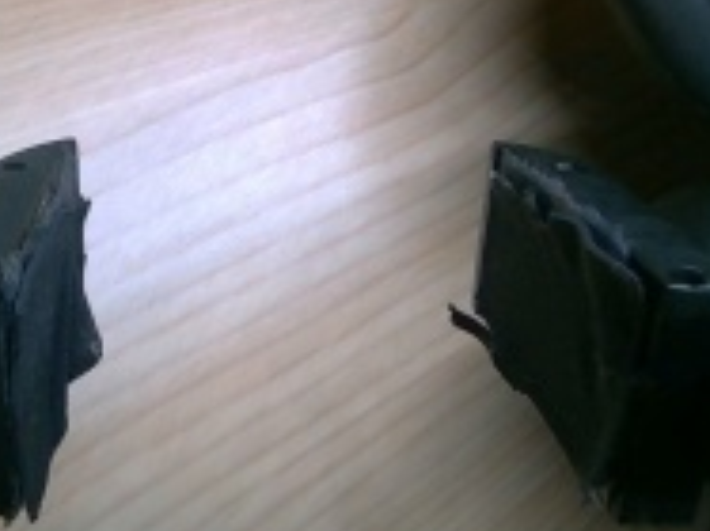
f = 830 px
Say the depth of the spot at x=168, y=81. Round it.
Around 16 cm.
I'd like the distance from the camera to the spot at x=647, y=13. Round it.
17 cm, roughly.
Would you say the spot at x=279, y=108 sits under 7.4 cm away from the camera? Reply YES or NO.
NO.
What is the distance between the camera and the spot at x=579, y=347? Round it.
The camera is 9 cm from the spot at x=579, y=347.
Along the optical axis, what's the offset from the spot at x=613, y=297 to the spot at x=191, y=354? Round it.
About 7 cm further away.
